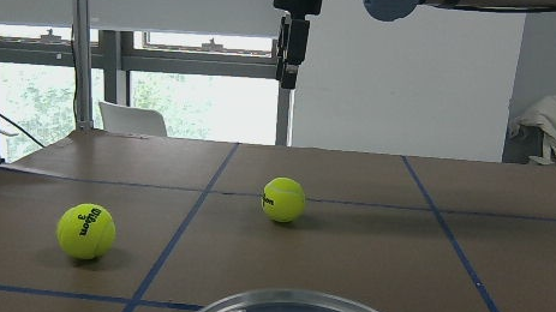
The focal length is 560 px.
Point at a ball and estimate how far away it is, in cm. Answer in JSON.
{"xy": [85, 225], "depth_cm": 67.0}
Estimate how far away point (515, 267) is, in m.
0.755
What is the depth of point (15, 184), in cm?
95.3
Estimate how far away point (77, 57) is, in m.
1.316
